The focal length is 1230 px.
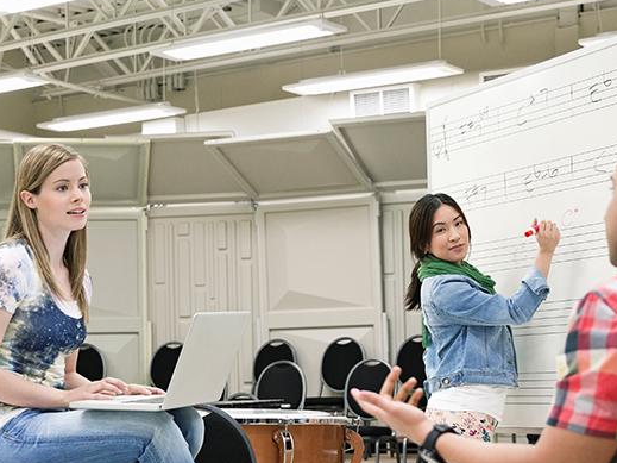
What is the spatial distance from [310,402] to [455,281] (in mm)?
6287

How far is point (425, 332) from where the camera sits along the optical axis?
167 inches

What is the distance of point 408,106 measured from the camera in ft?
44.5

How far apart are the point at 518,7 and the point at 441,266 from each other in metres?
8.80

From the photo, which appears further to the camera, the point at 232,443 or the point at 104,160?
the point at 104,160

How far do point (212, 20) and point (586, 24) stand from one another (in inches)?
187

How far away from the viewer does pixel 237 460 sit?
11.6 feet

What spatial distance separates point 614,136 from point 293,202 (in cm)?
679

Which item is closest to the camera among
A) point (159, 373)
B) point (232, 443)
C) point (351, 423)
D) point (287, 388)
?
point (232, 443)

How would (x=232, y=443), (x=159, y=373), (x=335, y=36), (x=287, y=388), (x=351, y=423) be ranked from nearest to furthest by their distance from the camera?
(x=232, y=443)
(x=351, y=423)
(x=287, y=388)
(x=159, y=373)
(x=335, y=36)

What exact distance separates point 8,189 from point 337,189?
2.92 meters

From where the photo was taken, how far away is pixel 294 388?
8.80 m

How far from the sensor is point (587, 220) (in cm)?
396

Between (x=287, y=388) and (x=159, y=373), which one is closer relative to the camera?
(x=287, y=388)

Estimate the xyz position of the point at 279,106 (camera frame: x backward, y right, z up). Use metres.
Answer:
(-14.89, -0.33, 1.49)

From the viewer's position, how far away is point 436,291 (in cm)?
393

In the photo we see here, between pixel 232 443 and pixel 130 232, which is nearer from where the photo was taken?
pixel 232 443

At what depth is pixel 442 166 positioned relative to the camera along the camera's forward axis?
4771 mm

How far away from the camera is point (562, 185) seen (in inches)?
161

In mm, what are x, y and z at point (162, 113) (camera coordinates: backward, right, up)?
(-13675, -1594, 1283)

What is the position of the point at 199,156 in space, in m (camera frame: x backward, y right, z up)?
(-10.64, -0.93, 0.64)

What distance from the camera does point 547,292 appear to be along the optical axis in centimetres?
395

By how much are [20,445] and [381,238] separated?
24.5 feet
